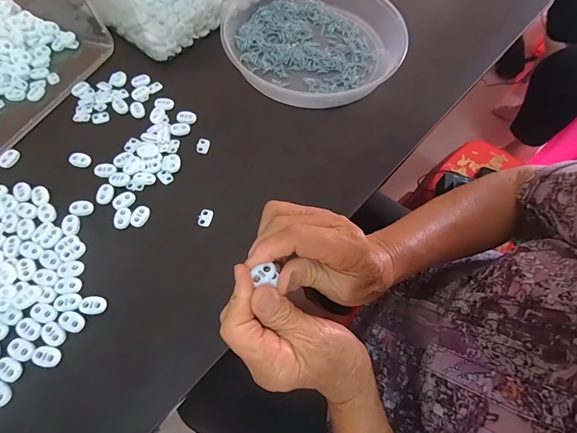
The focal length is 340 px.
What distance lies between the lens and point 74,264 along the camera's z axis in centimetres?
31.9

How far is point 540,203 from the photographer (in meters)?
0.292

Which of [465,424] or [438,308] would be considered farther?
[438,308]

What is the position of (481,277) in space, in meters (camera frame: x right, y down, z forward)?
(0.173, 0.054, 0.302)

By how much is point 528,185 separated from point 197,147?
0.338m

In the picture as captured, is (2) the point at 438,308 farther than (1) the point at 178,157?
No

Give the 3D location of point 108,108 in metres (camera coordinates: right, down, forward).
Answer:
(-0.218, -0.130, 0.407)

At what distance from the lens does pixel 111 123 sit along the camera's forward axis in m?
0.398

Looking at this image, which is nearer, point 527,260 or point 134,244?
point 527,260

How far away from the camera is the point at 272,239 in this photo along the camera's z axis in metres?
0.237

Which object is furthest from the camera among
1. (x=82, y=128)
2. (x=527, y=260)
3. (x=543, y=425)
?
(x=82, y=128)

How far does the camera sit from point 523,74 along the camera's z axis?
5.100 ft

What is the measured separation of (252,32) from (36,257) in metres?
0.382

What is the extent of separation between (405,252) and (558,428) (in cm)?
14.4

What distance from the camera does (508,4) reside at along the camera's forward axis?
54.9 cm

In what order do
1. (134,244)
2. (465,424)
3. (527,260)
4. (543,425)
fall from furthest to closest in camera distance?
(134,244)
(527,260)
(465,424)
(543,425)

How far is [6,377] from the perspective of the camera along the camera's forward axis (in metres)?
0.274

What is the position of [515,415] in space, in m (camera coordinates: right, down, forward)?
(0.149, 0.130, 0.221)

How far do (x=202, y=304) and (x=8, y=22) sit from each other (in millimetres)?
432

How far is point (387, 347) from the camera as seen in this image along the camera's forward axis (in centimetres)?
34.9

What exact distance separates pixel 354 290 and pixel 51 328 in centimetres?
26.2

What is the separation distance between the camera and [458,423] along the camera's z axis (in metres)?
0.240

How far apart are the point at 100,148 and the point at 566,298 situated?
0.446m
